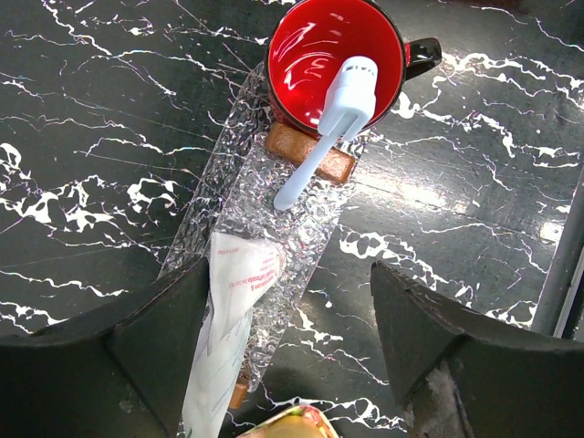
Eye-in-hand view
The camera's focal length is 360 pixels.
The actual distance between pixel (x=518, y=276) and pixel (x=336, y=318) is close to 0.18 meters.
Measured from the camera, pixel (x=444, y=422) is 0.08 meters away.
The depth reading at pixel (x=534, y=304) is 0.34 meters.
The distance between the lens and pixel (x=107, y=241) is 0.31 meters.
